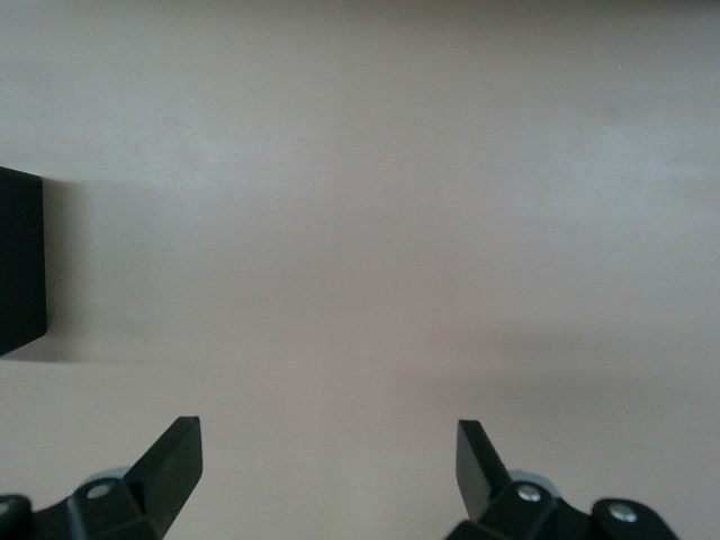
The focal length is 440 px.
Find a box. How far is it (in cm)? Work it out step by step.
Location: (19, 259)
Opposite edges: (23, 172), (23, 345)
Size in pixels = 345 − 172 = 173 px
Actual size ≈ 22.0 cm
Depth = focal length × actual size / size in pixels = 440 × 22.0 / 173 = 56.0 cm
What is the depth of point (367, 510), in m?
0.630
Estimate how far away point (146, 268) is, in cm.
59.0
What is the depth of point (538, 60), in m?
0.553
